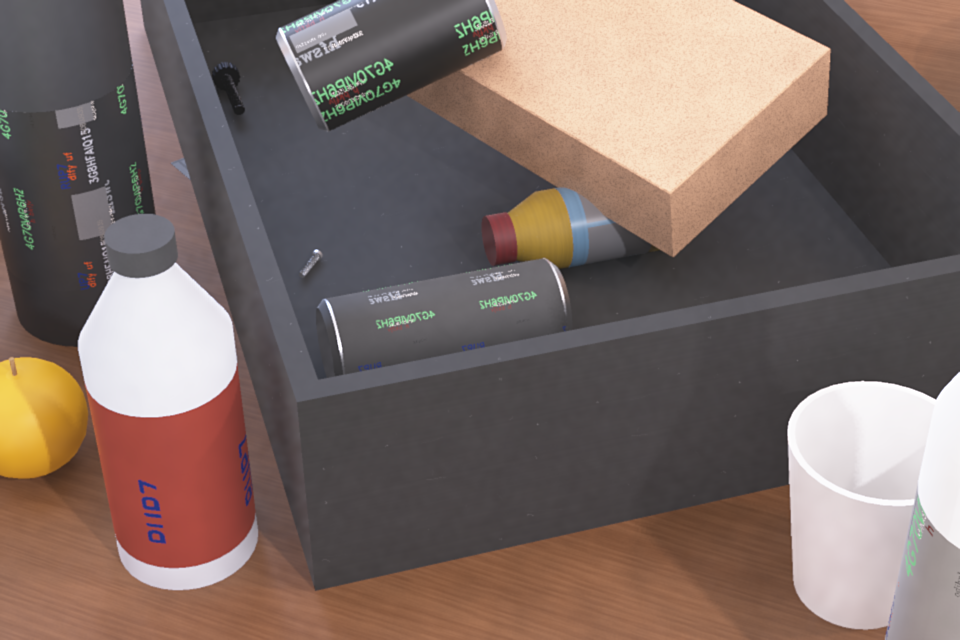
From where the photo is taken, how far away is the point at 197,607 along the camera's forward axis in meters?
0.798

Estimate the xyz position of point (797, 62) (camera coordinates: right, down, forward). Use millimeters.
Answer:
(183, -148, 963)

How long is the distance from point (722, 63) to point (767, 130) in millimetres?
48

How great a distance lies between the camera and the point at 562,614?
2.601ft

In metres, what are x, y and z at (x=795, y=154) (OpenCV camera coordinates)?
(0.209, -0.110, 1.106)

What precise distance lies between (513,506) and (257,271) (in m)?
0.168

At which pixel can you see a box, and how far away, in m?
(641, 103), 0.957 m

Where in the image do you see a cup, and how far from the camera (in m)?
(842, 524), 0.736 m

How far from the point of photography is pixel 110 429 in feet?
2.467

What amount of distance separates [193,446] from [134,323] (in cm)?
6.7

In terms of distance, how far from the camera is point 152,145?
3.695 ft

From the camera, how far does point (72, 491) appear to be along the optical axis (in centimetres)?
86.2

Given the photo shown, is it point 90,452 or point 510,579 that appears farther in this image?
point 90,452

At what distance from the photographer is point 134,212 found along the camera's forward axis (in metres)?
0.926

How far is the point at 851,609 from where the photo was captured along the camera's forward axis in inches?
30.50

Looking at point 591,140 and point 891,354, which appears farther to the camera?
point 591,140

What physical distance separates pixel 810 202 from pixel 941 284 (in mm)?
261

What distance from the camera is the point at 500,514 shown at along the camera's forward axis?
81.2 cm

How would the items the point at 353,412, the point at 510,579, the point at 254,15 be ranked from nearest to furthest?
1. the point at 353,412
2. the point at 510,579
3. the point at 254,15
